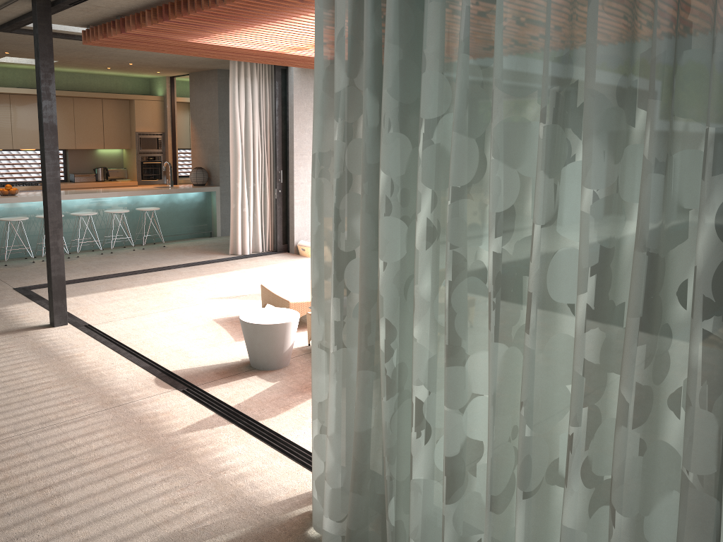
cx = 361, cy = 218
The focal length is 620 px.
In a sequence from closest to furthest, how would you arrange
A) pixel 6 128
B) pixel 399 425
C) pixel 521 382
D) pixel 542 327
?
pixel 542 327 → pixel 521 382 → pixel 399 425 → pixel 6 128

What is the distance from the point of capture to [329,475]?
2607 mm

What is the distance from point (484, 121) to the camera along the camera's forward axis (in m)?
2.07

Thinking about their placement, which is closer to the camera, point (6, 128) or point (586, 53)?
point (586, 53)

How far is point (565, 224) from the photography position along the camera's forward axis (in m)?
1.90

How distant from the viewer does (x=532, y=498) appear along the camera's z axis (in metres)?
1.95

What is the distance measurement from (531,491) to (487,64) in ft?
4.47

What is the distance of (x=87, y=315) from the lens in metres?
6.27

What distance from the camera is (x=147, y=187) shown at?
35.4ft

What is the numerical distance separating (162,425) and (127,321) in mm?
2476

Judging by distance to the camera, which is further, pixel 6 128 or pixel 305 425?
pixel 6 128

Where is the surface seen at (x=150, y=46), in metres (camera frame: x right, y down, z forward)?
(-2.35, -1.91, 6.95)

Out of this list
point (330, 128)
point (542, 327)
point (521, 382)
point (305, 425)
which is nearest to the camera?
point (542, 327)

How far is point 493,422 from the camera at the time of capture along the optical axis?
200 cm

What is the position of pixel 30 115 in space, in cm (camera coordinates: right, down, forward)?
(-581, -181, 1094)

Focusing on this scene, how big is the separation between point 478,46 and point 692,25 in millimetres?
628

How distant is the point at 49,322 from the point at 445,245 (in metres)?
4.96

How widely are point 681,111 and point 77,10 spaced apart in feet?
19.2

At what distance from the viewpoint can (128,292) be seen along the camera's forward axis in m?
7.20

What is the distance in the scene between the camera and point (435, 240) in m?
2.18

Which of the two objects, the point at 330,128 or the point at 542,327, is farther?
the point at 330,128

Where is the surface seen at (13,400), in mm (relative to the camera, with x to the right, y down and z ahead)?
(-2335, 1219, 4181)

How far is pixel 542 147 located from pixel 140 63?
9.63m
